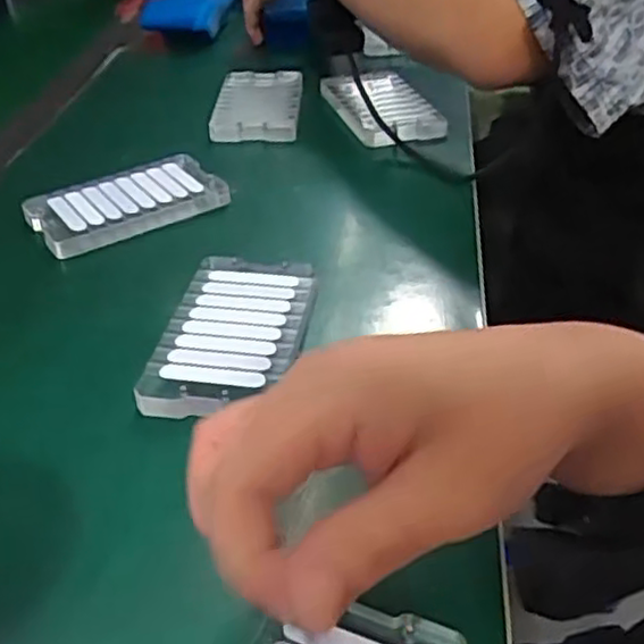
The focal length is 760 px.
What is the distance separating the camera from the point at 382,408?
0.200 m

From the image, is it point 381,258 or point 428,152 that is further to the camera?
point 428,152

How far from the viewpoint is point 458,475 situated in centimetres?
20.0

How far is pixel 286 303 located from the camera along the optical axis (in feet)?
1.318

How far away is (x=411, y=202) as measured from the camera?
51.1cm

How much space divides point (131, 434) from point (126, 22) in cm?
61.7

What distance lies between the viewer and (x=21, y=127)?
615mm

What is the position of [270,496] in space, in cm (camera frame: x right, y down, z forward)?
(-1.3, 4.5, 19.3)

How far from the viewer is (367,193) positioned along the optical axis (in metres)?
0.534

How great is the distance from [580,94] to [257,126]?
0.762 feet

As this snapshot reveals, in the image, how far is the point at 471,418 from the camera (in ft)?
0.657

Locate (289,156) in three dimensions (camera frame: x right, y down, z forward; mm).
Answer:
(-25, -123, 572)

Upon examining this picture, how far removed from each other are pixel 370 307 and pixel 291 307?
9.1 centimetres

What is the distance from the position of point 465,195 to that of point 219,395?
0.786 feet

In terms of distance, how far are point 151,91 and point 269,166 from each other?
21.4cm

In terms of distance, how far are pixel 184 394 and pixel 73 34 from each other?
1.034m

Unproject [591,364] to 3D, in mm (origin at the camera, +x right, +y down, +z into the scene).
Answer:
(82, 13, 235)

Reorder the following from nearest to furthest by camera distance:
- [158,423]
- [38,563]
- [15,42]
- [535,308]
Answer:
[38,563]
[158,423]
[535,308]
[15,42]

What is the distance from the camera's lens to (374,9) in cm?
56.1

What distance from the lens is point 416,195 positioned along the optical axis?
514mm

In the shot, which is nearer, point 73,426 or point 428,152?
point 73,426

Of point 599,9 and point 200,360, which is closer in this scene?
point 200,360

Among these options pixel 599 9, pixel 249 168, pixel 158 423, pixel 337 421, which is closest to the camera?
pixel 337 421
